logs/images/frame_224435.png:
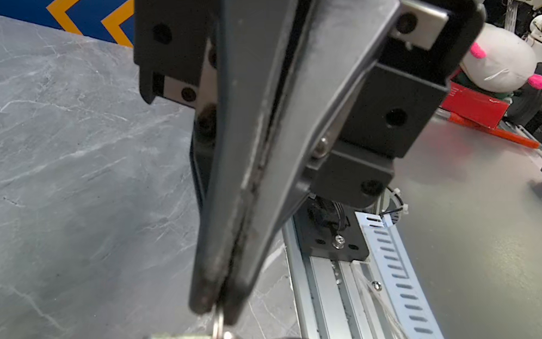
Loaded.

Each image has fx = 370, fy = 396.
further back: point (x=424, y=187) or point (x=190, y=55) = point (x=424, y=187)
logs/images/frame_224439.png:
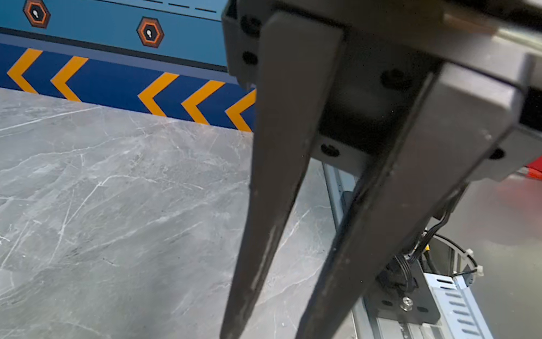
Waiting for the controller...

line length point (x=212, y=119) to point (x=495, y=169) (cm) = 60
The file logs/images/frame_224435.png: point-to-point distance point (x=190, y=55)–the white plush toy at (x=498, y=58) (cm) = 66
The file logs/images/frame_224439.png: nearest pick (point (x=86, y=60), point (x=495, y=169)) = point (x=495, y=169)
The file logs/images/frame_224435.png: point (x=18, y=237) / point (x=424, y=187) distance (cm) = 47
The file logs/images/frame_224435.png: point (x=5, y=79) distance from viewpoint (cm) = 40
